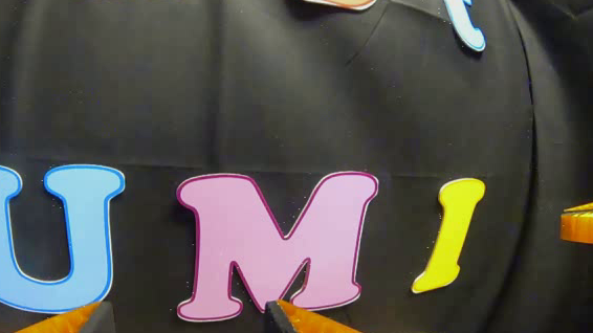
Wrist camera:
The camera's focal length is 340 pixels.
**Which of the two, point x=447, y=113 or point x=260, y=32, is further from the camera?**
Point x=447, y=113 sits farther back.

**What distance is point x=376, y=191 from the camera at (inches)?**
It's about 24.0 inches away.

**Point x=266, y=131 or point x=438, y=4, which one's closer?**
That's point x=266, y=131.

**Distance of point x=359, y=254 from the lens (inches)?**
23.8 inches from the camera.

**What distance is point x=218, y=313 from the camera at (inches)?**
That's 20.1 inches.

**What is the distance between point x=376, y=191 and point x=359, y=254, measured point to point (inches)?**
Around 5.3 inches, point to point.

